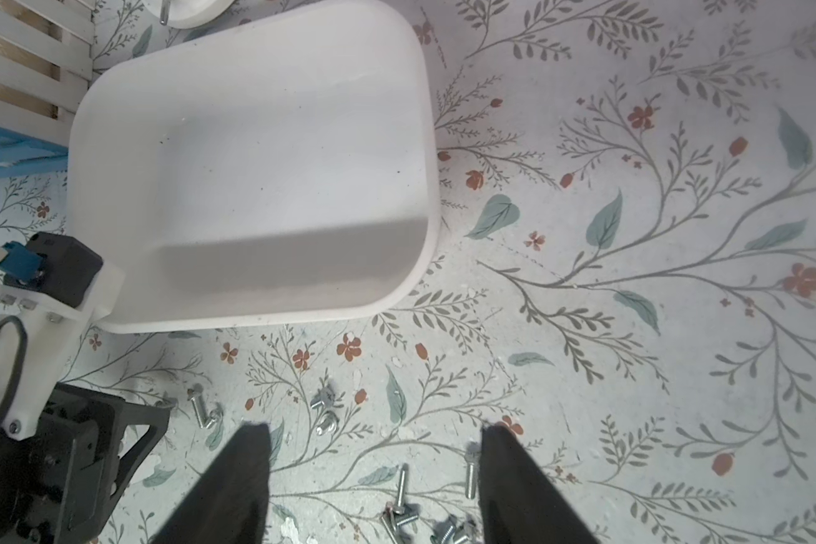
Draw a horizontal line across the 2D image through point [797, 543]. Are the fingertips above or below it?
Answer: above
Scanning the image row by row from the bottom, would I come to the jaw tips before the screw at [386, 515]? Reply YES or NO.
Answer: NO
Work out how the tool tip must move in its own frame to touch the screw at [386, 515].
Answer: right: 0.8 cm, down: 18.3 cm, forward: 9.1 cm
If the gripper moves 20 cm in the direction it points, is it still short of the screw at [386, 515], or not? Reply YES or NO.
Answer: NO
